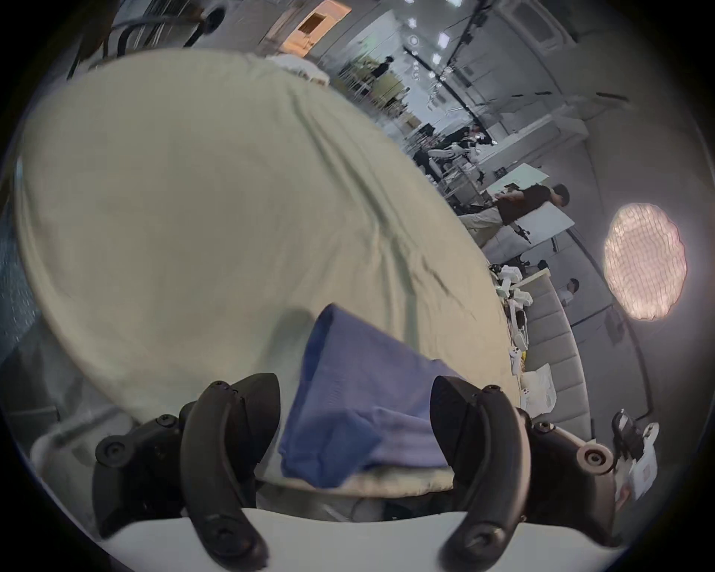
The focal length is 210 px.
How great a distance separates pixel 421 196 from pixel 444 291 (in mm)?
365

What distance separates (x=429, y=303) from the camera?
316 millimetres

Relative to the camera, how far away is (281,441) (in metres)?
0.106

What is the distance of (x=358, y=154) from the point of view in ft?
1.287

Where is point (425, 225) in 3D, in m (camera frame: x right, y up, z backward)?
(0.160, 0.147, -0.474)

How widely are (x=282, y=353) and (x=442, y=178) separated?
427.1 centimetres

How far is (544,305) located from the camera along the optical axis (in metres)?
1.000

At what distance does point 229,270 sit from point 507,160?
671.4 centimetres

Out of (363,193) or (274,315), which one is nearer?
(274,315)

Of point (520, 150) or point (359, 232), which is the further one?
point (520, 150)

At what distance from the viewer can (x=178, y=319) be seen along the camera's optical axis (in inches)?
3.71

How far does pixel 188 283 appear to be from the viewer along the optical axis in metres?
0.106

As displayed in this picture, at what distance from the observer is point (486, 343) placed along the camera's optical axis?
47.4cm

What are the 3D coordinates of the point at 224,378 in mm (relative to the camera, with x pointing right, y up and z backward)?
(-77, -53, -100)

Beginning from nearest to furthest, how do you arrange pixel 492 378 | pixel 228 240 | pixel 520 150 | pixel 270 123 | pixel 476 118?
pixel 228 240, pixel 270 123, pixel 492 378, pixel 520 150, pixel 476 118

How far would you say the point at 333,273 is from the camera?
0.200 meters

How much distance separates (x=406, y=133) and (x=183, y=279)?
722.2 centimetres

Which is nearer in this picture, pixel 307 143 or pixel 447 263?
pixel 307 143

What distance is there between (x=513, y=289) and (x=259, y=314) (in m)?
1.567

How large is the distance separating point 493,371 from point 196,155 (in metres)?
0.692

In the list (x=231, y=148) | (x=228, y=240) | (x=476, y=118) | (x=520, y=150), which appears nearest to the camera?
(x=228, y=240)

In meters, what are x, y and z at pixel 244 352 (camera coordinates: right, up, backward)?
(-0.071, -0.041, -0.116)

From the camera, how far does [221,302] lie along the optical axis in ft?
0.388
